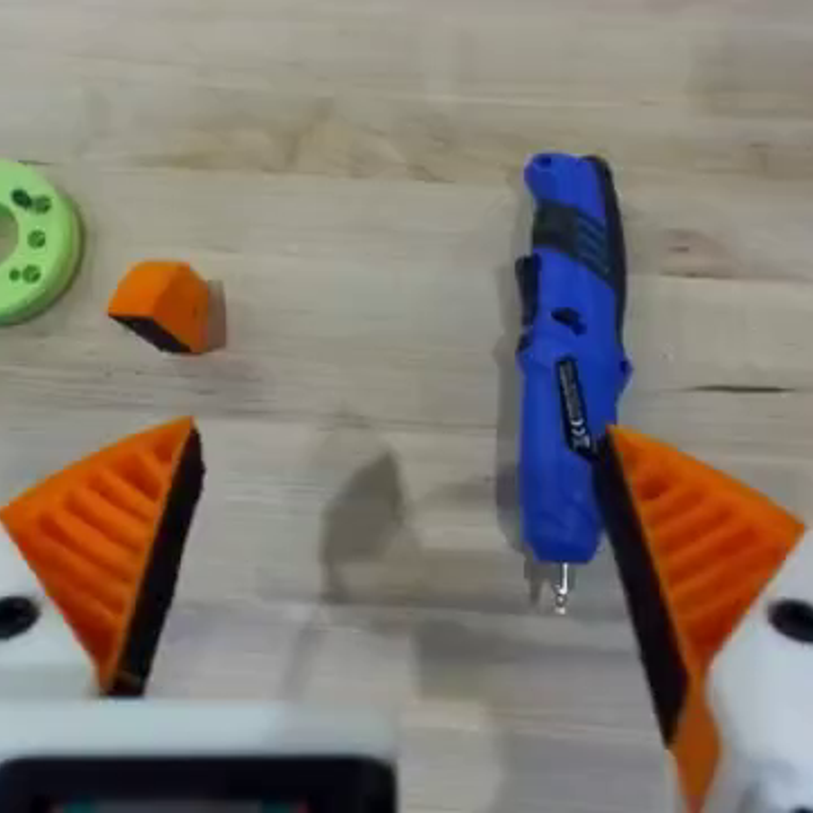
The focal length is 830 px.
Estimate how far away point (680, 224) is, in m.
0.442
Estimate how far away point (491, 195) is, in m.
0.448
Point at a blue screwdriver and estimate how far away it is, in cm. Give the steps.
Location: (574, 360)
Edge pixels: (571, 156), (576, 565)
Apparent size = √((576 - 571)² + (565 - 156)²) = 409 px
Real size ≈ 20.1 cm
Depth = focal length · real size / apparent size = 830 · 20.1 / 409 = 40.8 cm
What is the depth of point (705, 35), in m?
0.457
